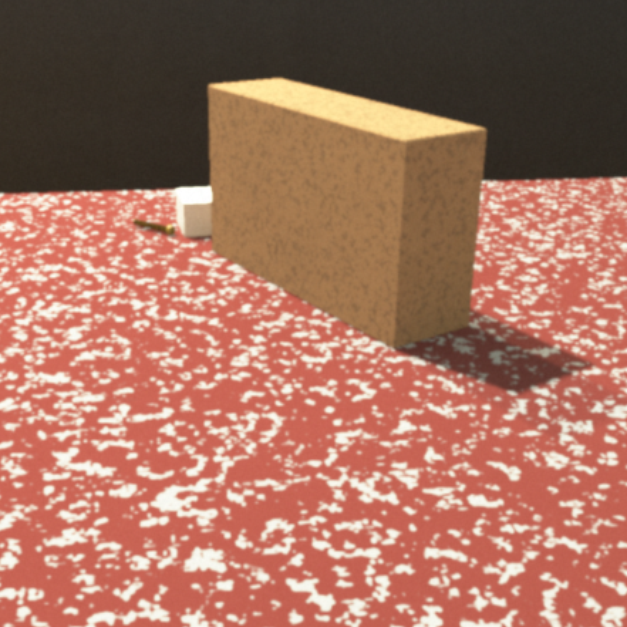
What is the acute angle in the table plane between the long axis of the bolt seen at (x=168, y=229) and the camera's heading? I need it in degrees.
~58°
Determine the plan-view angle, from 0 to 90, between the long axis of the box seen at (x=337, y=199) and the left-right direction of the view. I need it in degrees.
~54°
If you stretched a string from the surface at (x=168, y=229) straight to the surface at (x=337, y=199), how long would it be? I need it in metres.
~0.169 metres
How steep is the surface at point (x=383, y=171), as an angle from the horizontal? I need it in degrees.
~90°
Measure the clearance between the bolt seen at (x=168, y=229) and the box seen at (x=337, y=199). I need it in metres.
~0.039 metres
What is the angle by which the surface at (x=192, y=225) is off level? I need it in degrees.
~90°
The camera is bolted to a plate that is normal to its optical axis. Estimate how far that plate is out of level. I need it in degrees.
~67°
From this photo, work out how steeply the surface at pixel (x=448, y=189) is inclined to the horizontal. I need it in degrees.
~90°
